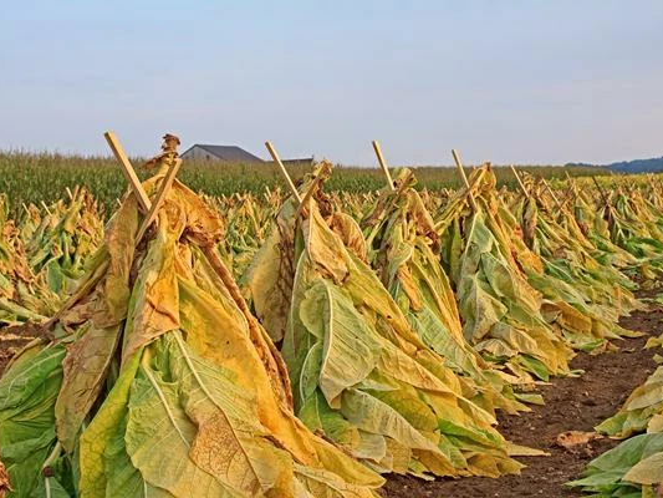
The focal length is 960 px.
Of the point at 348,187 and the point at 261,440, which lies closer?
the point at 261,440

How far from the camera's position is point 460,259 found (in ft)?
27.8

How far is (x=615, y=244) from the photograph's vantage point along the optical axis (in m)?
15.3

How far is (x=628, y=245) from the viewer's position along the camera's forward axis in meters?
15.4

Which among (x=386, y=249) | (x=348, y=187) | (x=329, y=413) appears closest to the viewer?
(x=329, y=413)

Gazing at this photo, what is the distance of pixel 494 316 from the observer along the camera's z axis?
25.9 feet

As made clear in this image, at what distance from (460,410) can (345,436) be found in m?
1.02

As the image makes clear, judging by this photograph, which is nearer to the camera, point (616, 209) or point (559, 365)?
point (559, 365)

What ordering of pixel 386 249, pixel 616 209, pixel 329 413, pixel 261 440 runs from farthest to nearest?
pixel 616 209 → pixel 386 249 → pixel 329 413 → pixel 261 440

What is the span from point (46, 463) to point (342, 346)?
1.84 metres

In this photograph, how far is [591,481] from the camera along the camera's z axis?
183 inches

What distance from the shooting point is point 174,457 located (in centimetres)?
319

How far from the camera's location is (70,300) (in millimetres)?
3856

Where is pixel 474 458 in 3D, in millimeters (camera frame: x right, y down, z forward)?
(760, 1113, 5120)

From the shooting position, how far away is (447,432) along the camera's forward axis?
512 cm

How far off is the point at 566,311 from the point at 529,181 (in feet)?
12.7

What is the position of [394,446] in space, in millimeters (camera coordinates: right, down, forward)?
(309, 961, 4696)

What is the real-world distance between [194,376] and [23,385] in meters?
0.78

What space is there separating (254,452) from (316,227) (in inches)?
94.0

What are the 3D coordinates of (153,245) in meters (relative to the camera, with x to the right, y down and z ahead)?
(-0.67, -0.01, 3.62)

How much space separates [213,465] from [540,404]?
13.4 ft

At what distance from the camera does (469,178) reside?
887 cm

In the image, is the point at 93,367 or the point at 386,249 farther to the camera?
the point at 386,249
